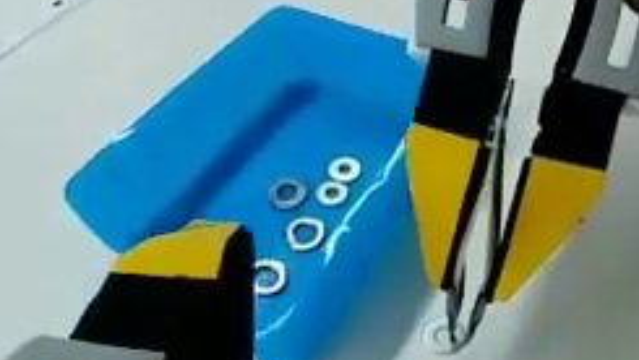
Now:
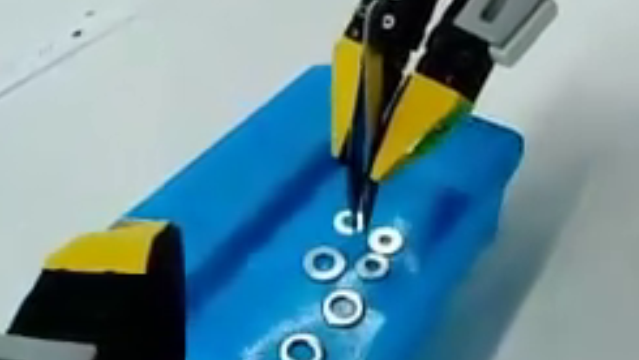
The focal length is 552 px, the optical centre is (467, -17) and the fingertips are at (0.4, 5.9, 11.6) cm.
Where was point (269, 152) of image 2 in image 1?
[235, 91]
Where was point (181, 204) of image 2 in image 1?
[151, 140]
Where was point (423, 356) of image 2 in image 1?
[381, 278]
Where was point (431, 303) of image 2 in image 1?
[387, 230]
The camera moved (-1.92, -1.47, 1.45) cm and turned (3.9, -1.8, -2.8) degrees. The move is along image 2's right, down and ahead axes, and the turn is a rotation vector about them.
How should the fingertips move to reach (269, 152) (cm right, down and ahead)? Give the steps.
Match in image 1: (235, 91)
Lens distortion: too large to triangulate
Estimated depth ≈ 25.5 cm
Right of the camera ≈ -9.9 cm
Down from the camera ≈ 8.5 cm
From the fingertips = (right, down, depth) − fingertips = (-9.9, 8.5, 25.5) − (0.4, 5.9, 11.6) = (-10.3, 2.6, 13.9) cm
Between the fingers? no
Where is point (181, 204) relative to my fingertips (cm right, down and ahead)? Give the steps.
Match in image 1: (151, 140)
Lens distortion: too large to triangulate
Estimated depth ≈ 20.4 cm
Right of the camera ≈ -12.5 cm
Down from the camera ≈ 9.7 cm
From the fingertips = (right, down, depth) − fingertips = (-12.5, 9.7, 20.4) − (0.4, 5.9, 11.6) = (-12.9, 3.8, 8.8) cm
Between the fingers? no
